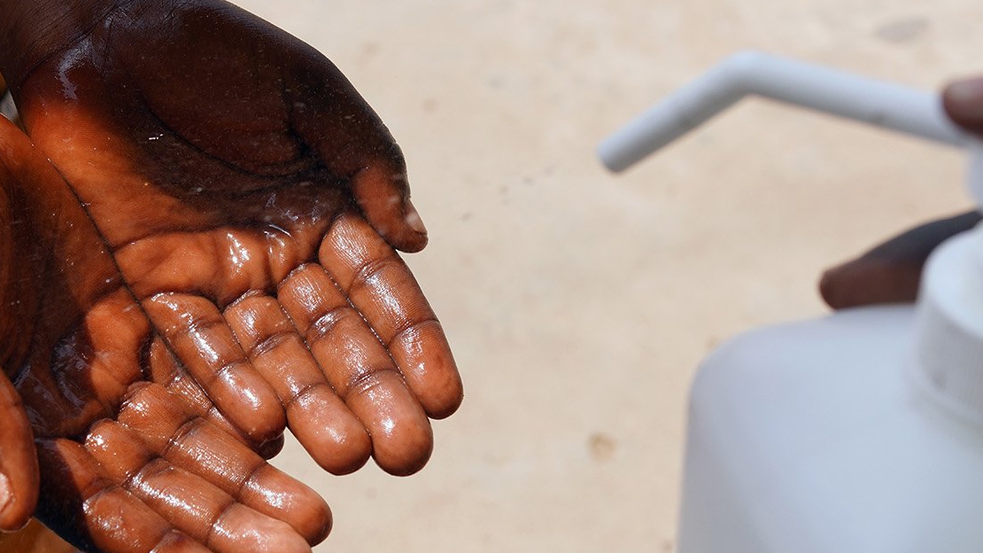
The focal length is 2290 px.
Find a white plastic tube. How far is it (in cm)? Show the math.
Position in the image: (785, 92)
Edges: (601, 144), (934, 96)
Size in pixels = √((934 − 601)² + (144 − 96)²) = 336 px
Physical size ≈ 5.6 cm
Distance = focal length × physical size ÷ size in pixels = 2290 × 5.6 ÷ 336 = 38.2 cm
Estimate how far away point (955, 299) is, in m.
0.374
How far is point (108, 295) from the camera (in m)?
0.563
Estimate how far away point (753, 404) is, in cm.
39.7
